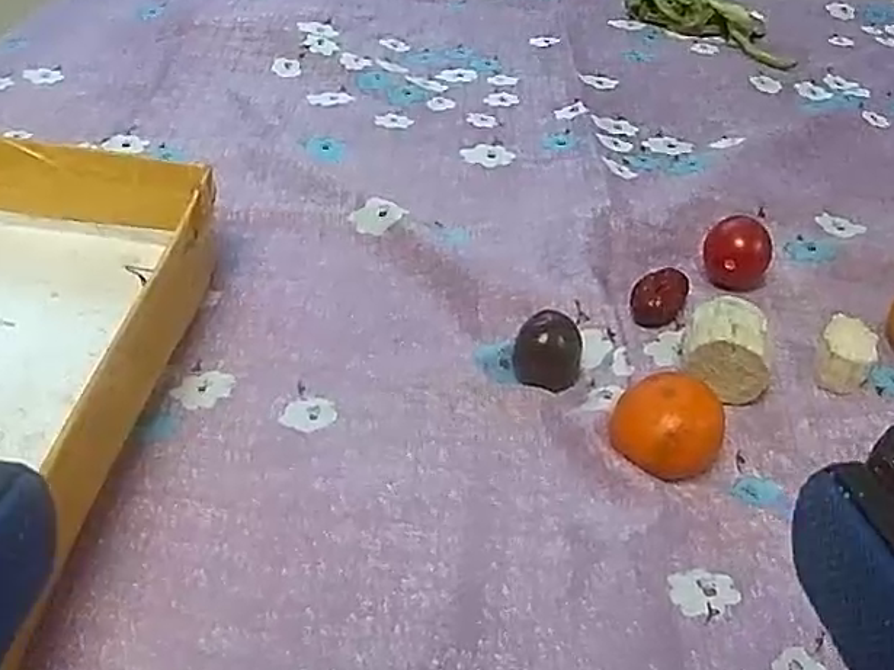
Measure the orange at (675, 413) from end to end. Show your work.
Real size: about 3.2 cm
Opposite edges: (643, 468), (697, 378)
Apparent size = sqrt((697 - 643)^2 + (468 - 378)^2) = 105 px
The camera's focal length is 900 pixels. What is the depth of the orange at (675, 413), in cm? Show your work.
Distance = focal length * real size / apparent size = 900 * 3.2 / 105 = 27.4 cm
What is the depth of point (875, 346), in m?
0.296
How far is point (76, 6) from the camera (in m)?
0.656
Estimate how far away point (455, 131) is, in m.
0.478
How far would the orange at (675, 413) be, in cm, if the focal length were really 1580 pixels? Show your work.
Distance = focal length * real size / apparent size = 1580 * 3.2 / 105 = 48.2 cm
